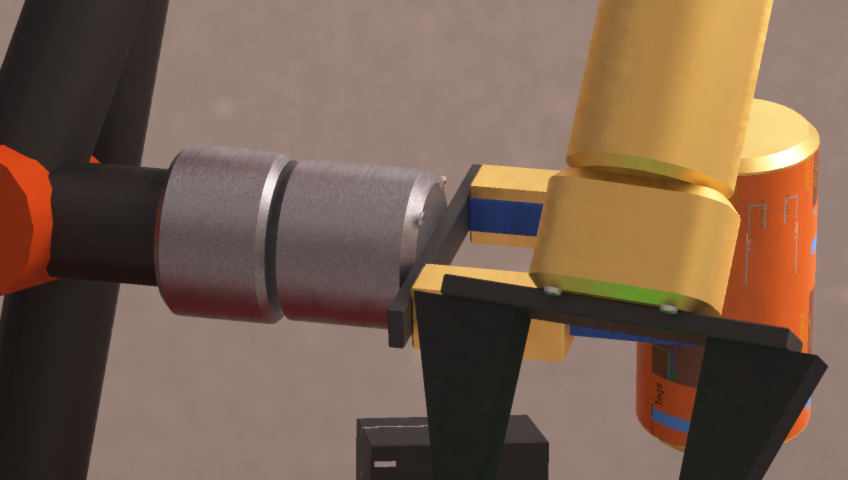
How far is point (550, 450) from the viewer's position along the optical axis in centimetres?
505.5

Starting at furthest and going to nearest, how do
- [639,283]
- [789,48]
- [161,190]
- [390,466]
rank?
[789,48] → [390,466] → [161,190] → [639,283]

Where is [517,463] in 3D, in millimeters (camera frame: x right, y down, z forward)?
(49, 117, 1651)

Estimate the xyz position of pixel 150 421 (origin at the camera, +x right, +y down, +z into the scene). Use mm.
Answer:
(-429, 285, 4951)

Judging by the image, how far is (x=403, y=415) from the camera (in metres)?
5.01

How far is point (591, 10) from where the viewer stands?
16.257ft

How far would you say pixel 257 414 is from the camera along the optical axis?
16.321 ft

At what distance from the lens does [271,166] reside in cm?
119.7

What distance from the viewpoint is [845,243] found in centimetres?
507.6

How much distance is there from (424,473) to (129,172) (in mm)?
465

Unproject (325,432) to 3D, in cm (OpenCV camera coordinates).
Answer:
(-15.6, 30.5, 499.6)

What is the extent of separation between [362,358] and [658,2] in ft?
13.51

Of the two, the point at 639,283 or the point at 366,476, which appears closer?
the point at 639,283

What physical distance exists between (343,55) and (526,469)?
129.34 inches

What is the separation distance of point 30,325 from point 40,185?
84 mm

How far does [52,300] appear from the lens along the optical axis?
1271 millimetres

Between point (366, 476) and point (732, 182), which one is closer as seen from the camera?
point (732, 182)

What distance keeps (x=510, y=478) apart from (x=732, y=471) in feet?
2.61

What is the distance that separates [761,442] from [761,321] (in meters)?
0.29

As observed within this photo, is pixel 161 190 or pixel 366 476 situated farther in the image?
pixel 366 476

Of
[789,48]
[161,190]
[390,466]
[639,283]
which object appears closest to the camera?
[639,283]

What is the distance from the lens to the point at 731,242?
2.902 feet

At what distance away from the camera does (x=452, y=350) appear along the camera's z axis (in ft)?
2.93
